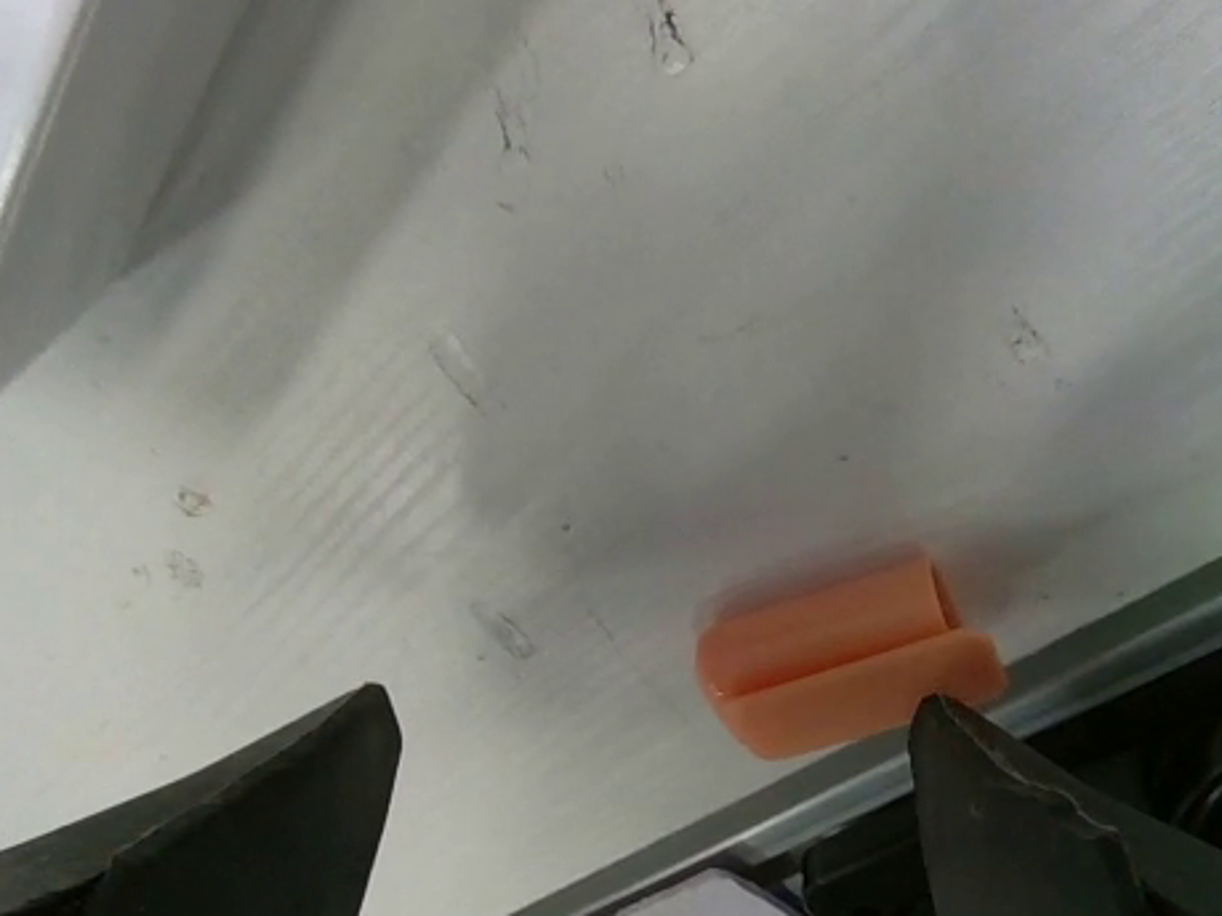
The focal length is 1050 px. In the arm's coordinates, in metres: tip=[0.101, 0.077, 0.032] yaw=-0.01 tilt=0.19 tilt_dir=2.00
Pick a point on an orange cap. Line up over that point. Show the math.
Orange cap: at (853, 656)
Where the gripper would land: (672, 610)
Error right in the picture ≈ 0.028 m
Error up in the picture ≈ 0.004 m
Picture right, in the arm's axes = (cos(yaw), sin(yaw)) = (cos(-0.01), sin(-0.01)) = (1.000, -0.010)
Picture up, in the arm's axes = (-sin(yaw), cos(yaw)) = (0.010, 1.000)
Move = error right * picture right + error up * picture up = 0.028 * (1.000, -0.010) + 0.004 * (0.010, 1.000) = (0.028, 0.004) m
Goal = tip + move = (0.101, 0.077) + (0.028, 0.004) = (0.129, 0.081) m
Length of the move = sqrt(0.028^2 + 0.004^2) = 0.028 m
Lined up to begin with (within 0.02 m)? 0.028 >= 0.02, so no
